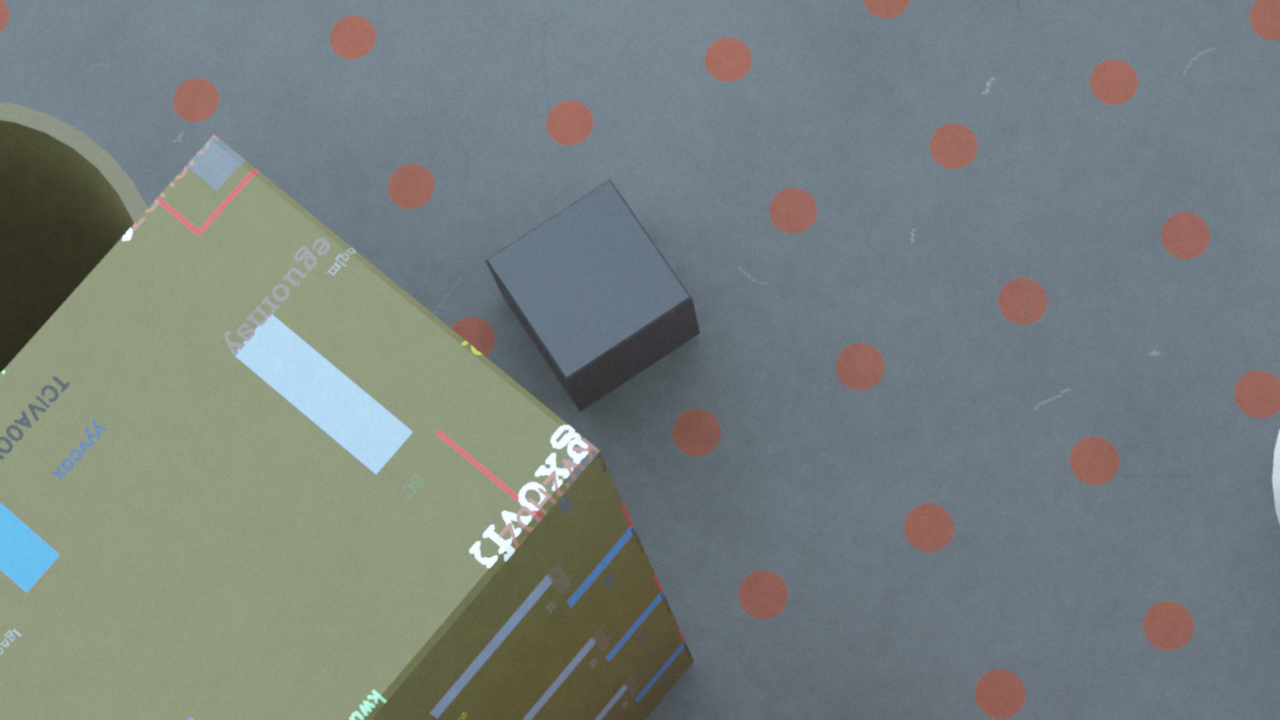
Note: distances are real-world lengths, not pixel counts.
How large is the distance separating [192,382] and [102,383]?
0.035ft

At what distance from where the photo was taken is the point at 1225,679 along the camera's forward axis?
501mm

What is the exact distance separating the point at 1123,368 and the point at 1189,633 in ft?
0.171

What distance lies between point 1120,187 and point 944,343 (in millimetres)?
46

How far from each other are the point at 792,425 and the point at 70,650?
0.229 meters

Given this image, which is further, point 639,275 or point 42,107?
point 42,107

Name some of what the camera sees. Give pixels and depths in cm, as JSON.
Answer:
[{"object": "cube", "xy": [595, 295], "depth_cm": 49.7}]

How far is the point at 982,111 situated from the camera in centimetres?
52.9

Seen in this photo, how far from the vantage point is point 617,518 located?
0.348 m

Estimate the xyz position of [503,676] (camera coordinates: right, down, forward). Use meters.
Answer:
(-0.018, 0.042, 0.356)

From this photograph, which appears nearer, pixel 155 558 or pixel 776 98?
pixel 155 558

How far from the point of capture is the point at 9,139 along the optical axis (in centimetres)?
44.2

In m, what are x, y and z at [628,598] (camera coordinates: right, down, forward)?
(-0.002, 0.035, 0.398)

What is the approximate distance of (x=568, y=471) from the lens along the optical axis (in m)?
0.311

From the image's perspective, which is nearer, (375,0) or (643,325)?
(643,325)

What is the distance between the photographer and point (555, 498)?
12.22 inches

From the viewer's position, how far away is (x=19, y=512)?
314 mm

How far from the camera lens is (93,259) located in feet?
1.618
